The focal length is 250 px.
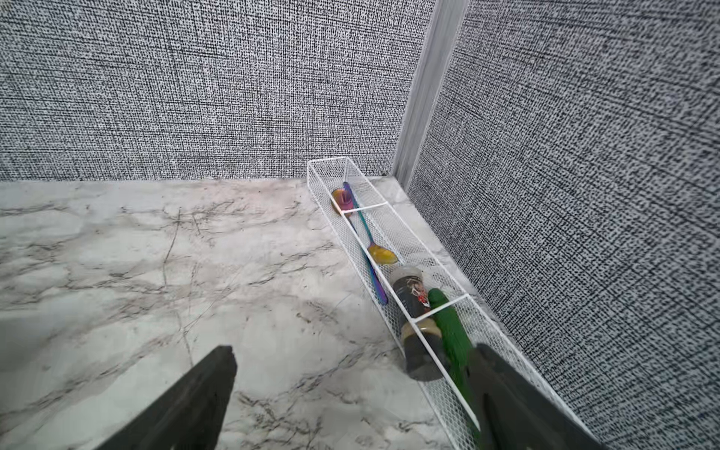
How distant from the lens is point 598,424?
265mm

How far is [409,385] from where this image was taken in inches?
9.57

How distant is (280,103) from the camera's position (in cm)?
43.0

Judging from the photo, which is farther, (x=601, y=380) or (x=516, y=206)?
(x=516, y=206)

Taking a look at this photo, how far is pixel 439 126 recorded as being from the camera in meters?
0.474

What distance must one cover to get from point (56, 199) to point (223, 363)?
0.468 m

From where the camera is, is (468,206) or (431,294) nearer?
(431,294)

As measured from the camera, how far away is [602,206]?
0.253 m

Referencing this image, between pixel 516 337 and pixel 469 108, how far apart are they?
0.326 m

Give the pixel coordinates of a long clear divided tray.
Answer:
[326, 161]

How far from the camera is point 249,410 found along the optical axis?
211 mm

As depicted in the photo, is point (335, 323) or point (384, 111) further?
point (384, 111)

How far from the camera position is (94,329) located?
0.241 m

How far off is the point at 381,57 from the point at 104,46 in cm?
39.6

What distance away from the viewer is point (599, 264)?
258 mm

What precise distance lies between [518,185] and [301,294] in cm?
31.1

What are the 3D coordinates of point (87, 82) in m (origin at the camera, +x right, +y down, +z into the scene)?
(-0.365, -0.176, 0.348)

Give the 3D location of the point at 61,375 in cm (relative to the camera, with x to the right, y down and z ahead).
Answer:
(-24.2, 12.3, 21.1)
